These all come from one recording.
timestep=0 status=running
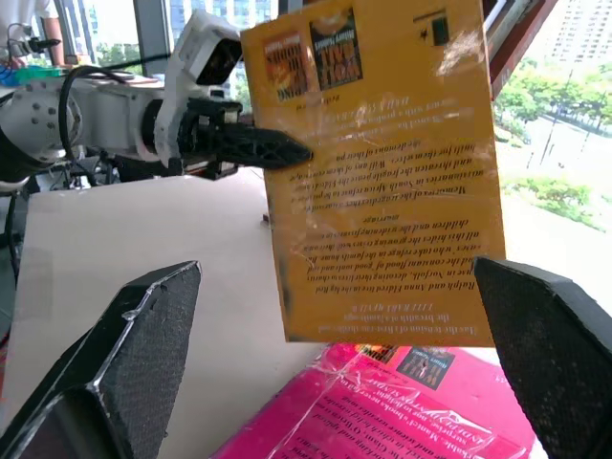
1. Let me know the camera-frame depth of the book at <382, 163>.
22.5 cm
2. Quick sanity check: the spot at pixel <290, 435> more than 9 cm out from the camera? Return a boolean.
true
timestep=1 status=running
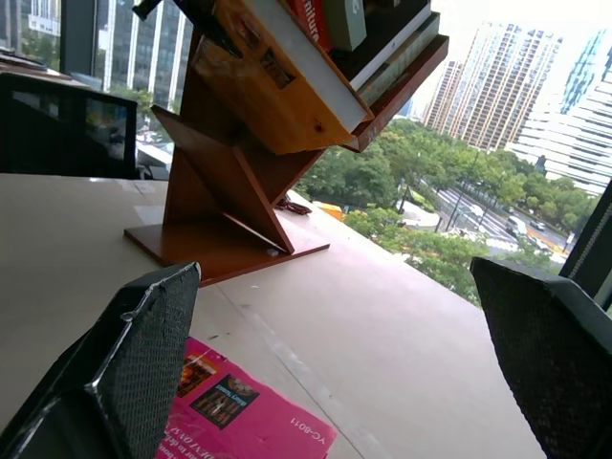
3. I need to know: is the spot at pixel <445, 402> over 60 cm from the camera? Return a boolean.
false
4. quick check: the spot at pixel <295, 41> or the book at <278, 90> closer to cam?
the spot at pixel <295, 41>
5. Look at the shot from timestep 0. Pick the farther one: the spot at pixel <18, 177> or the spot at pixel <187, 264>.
the spot at pixel <18, 177>
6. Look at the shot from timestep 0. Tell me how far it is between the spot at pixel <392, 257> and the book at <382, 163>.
5.8 cm
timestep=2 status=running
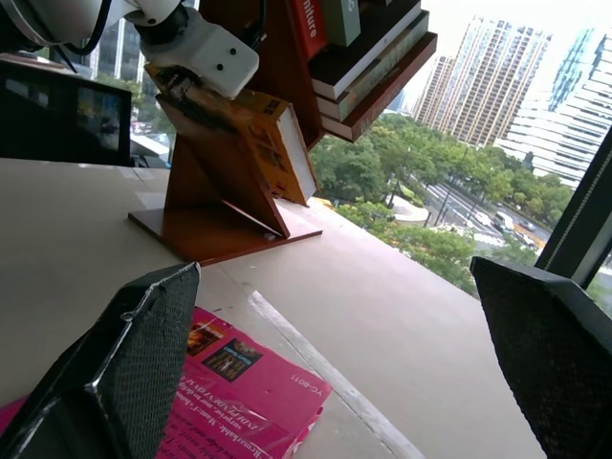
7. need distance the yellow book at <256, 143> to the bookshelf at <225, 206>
24.6 cm
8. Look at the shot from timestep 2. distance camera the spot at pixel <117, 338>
6.3 cm
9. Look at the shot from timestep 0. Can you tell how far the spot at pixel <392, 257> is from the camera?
23.3 cm
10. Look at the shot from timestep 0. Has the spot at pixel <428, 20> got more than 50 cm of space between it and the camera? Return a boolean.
false
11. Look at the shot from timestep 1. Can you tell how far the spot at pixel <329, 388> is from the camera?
32.2 cm
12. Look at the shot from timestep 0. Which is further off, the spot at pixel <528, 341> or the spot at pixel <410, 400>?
the spot at pixel <410, 400>
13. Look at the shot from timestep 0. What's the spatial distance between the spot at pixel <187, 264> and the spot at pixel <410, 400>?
19.9 cm
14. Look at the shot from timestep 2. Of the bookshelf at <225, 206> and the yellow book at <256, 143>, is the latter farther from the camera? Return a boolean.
false
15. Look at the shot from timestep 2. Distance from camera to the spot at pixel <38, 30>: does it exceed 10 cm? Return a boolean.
true
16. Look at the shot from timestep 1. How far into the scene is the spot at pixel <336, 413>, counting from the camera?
29.7 cm
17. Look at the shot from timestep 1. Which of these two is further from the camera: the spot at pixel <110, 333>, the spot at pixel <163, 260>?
the spot at pixel <163, 260>
